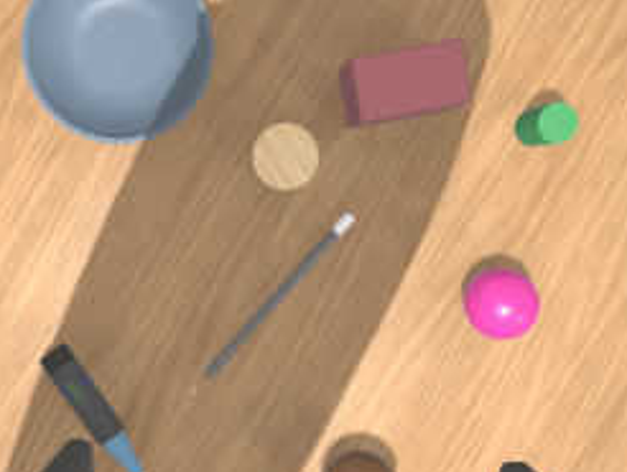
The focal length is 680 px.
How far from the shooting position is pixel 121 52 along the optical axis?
1.297 feet

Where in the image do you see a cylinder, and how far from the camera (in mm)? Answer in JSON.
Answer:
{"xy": [284, 156], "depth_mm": 392}

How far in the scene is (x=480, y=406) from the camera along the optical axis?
1.442ft

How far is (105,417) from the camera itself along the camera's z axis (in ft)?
1.302

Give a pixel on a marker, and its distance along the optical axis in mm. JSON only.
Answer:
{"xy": [90, 406], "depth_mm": 394}

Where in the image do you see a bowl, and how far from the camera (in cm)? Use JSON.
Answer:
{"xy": [118, 47], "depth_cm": 39.5}

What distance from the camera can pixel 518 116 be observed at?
0.429 meters

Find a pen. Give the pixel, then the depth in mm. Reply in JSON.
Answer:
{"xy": [276, 299], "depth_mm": 413}

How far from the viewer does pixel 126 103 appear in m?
0.398

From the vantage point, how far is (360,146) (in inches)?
16.50

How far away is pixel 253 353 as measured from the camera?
421 mm

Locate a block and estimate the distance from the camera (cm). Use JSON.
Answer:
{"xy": [403, 82], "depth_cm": 37.1}

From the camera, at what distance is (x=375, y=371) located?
43.0cm
